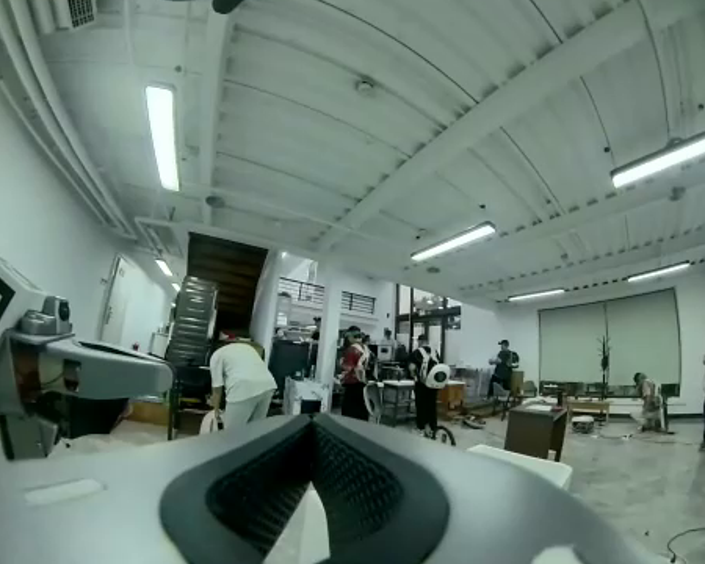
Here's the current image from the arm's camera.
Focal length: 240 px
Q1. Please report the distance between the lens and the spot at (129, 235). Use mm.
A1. 2497

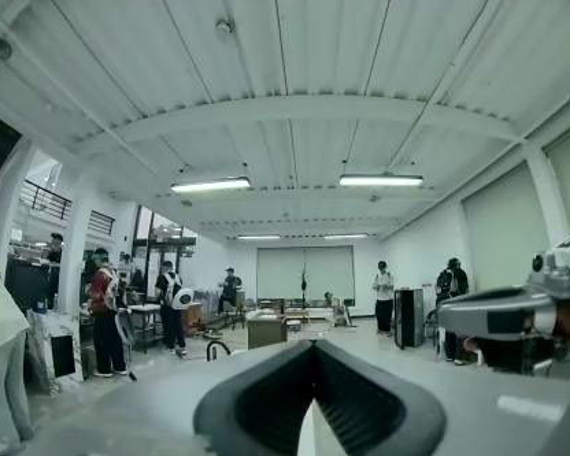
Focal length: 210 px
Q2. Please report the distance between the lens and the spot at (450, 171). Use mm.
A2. 2573

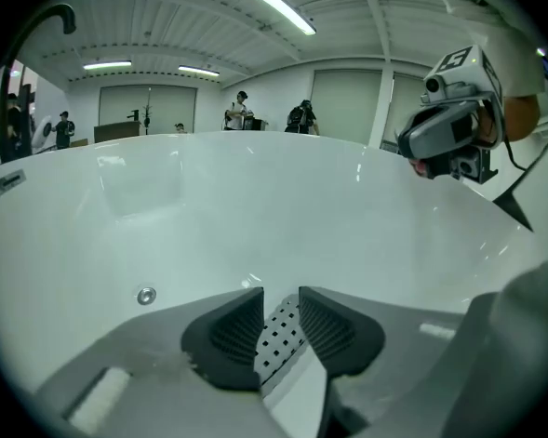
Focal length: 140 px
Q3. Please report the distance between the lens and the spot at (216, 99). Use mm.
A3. 4026

